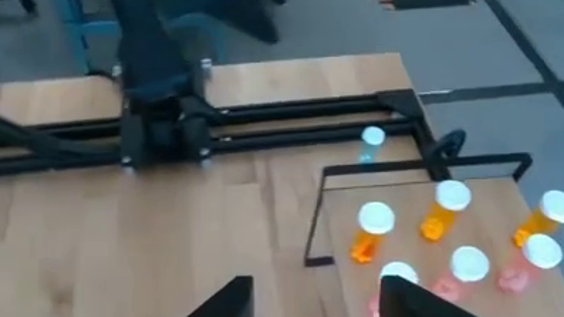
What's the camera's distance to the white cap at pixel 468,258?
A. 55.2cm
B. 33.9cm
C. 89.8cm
B.
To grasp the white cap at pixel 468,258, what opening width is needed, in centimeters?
2.9cm
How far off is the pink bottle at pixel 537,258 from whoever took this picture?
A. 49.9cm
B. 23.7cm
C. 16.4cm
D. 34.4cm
D.
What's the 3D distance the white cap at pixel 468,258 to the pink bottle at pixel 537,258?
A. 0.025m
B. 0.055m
B.
